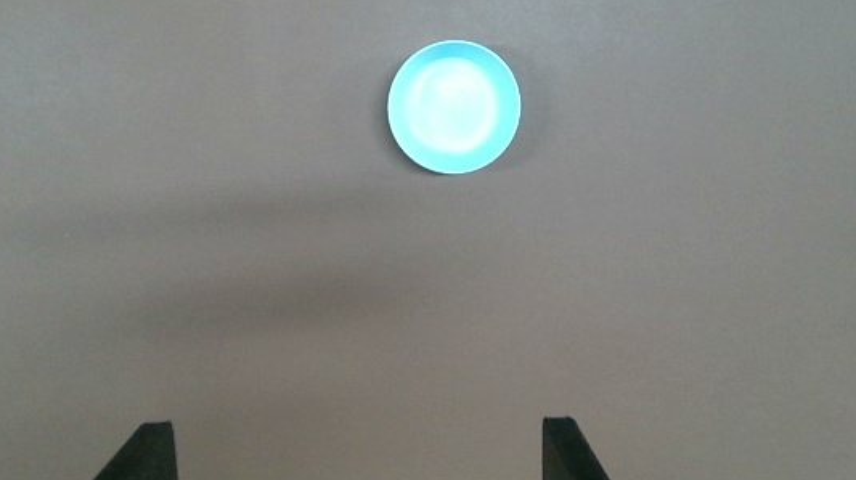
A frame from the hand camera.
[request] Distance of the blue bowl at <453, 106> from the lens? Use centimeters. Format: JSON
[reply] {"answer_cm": 59.1}
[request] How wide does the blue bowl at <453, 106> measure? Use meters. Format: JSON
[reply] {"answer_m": 0.123}
